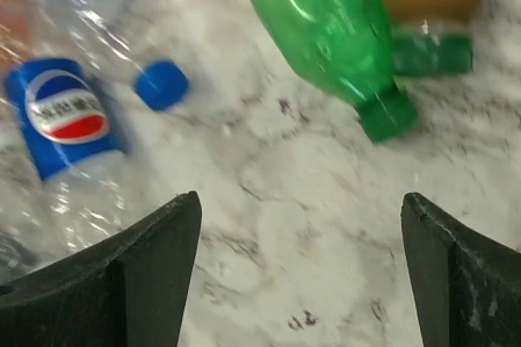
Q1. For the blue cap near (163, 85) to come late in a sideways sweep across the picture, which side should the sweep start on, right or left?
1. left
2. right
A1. 2. right

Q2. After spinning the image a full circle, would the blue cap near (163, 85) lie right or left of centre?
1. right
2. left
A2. 2. left

